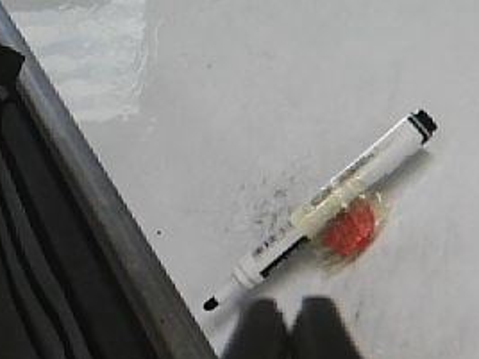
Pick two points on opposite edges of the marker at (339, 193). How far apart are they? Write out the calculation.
Real size ≈ 14.3 cm
Edge pixels: (205, 309), (429, 117)
Size in the image = √((429 - 205)² + (309 - 117)²) = 295 px
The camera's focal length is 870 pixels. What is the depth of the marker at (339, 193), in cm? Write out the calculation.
Distance from the camera = focal length × real size / size in the image = 870 × 14.3 / 295 = 42.2 cm
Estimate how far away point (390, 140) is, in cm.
42.9
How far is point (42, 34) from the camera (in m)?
0.69
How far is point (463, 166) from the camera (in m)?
0.41
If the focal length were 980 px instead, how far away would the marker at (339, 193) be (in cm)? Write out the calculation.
Distance from the camera = focal length × real size / size in the image = 980 × 14.3 / 295 = 47.5 cm
